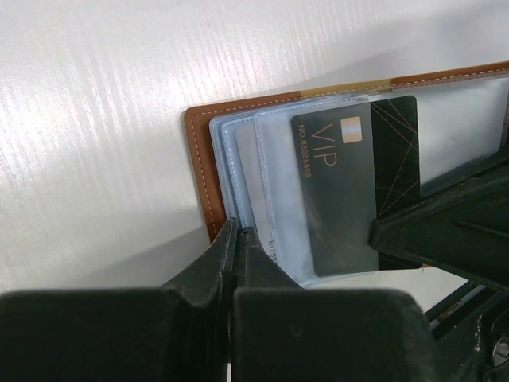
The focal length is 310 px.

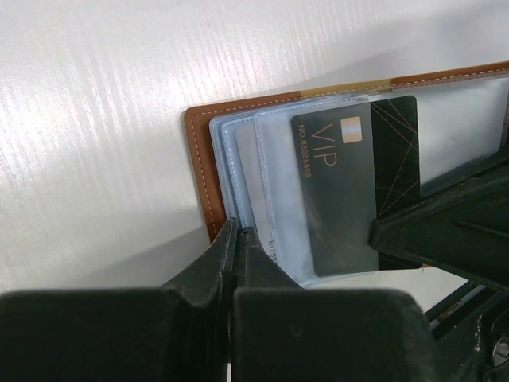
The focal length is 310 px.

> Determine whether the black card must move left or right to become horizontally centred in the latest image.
left
